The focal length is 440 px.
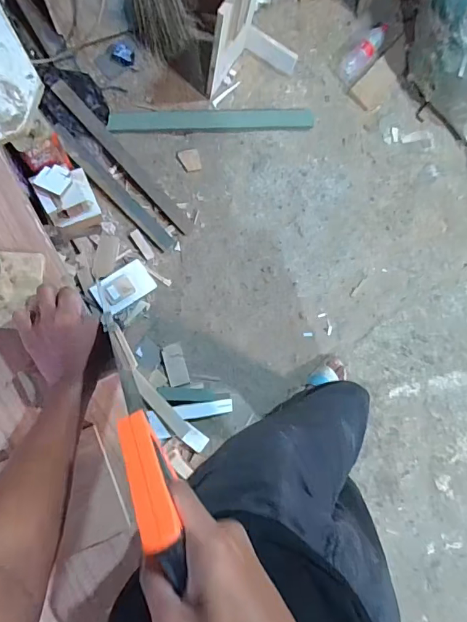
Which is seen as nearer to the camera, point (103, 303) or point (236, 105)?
point (103, 303)

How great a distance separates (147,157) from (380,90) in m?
0.79

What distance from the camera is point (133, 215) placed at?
130.7cm

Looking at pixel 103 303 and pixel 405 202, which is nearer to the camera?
pixel 103 303

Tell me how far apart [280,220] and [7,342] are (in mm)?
986

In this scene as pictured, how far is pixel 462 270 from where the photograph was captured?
4.623 feet

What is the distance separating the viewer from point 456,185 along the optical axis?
56.01 inches

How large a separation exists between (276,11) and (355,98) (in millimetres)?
385

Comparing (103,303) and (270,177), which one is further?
(270,177)

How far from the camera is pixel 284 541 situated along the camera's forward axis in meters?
0.46

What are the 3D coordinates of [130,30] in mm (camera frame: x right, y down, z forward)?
(-311, -846, 1316)

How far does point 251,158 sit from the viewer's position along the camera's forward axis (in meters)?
1.37

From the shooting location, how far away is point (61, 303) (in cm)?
51.0

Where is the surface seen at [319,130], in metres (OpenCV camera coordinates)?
(0.277, -0.581, 1.408)

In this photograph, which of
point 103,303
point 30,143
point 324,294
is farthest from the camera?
point 324,294

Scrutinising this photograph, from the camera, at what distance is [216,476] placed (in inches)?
20.60

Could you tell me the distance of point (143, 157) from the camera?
133.2 centimetres

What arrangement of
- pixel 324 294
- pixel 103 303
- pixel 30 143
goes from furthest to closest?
pixel 324 294 > pixel 103 303 > pixel 30 143

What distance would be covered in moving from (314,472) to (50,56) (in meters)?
1.36

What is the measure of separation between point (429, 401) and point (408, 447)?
0.15 meters

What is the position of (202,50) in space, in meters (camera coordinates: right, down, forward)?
(-0.094, -0.789, 1.324)

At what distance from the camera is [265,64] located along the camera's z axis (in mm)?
1361

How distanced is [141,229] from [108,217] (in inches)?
3.89
